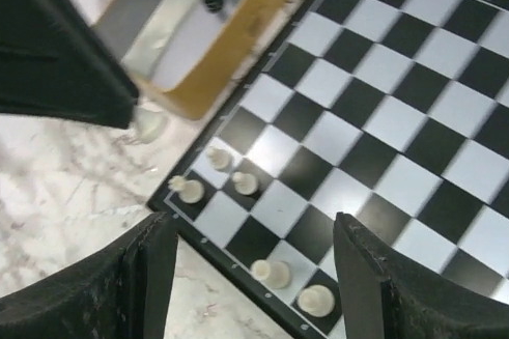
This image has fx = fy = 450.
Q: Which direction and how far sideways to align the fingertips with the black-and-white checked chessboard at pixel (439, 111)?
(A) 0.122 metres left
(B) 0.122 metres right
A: B
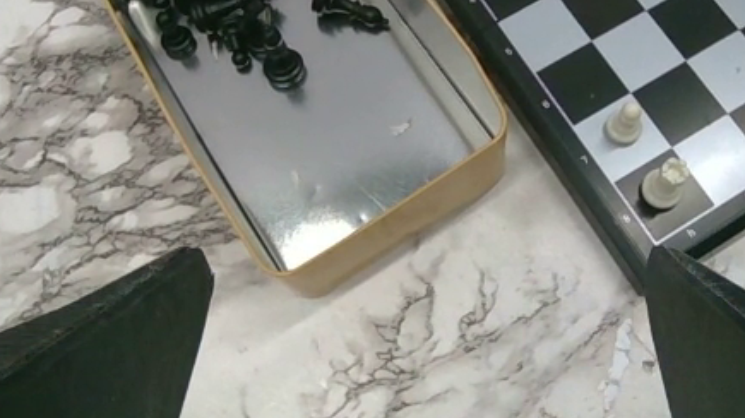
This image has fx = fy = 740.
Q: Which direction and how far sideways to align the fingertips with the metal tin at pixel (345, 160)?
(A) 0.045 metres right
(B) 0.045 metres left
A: B
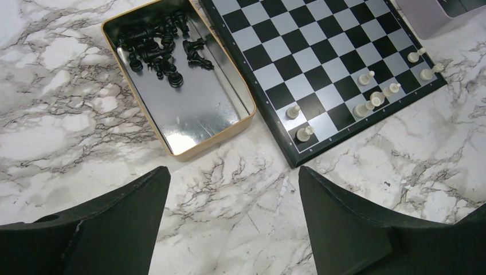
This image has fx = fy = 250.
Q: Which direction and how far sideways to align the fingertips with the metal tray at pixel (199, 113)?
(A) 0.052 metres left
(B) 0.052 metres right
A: A
